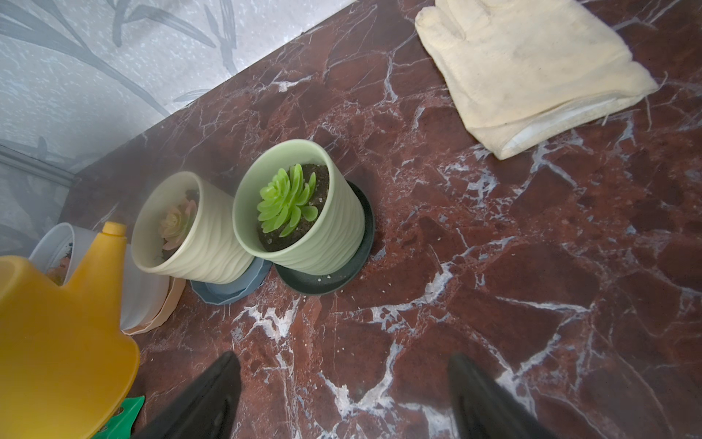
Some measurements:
From the lens, the spot at (82, 39) is about 0.438 meters away.
Along the camera's viewing axis, the spot at (597, 237) is 0.194 meters out.
The real-world distance between the spot at (393, 305) and the spot at (82, 39) is approximately 0.666 meters.
The segment joining the spot at (174, 140) and the spot at (597, 237) has a length of 0.647 meters.
